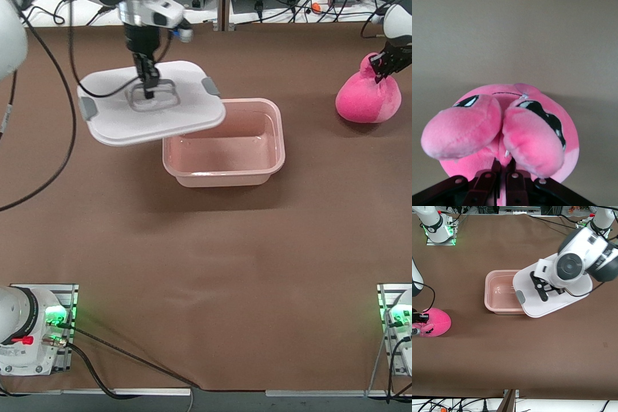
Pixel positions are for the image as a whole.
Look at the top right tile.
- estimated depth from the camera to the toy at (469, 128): 10.5 cm.
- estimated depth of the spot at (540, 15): 25.3 cm.
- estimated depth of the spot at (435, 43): 26.9 cm.
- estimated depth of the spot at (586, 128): 28.2 cm.
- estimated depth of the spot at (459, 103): 13.4 cm.
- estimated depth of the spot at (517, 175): 11.7 cm.
